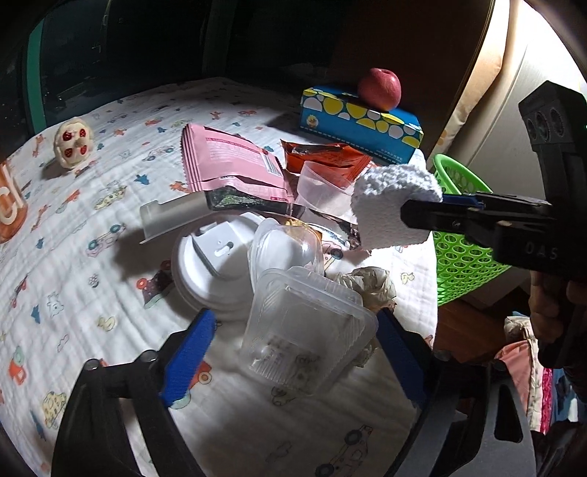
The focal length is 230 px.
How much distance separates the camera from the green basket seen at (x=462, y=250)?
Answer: roughly 0.277 metres
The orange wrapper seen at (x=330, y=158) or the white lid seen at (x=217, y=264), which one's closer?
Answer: the white lid
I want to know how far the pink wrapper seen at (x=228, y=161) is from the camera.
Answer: roughly 0.147 metres
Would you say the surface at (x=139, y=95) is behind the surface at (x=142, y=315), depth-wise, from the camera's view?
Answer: yes
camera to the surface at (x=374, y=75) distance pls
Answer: roughly 0.277 metres
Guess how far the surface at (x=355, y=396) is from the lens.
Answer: roughly 0.135 metres
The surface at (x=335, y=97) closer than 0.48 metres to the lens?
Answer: yes
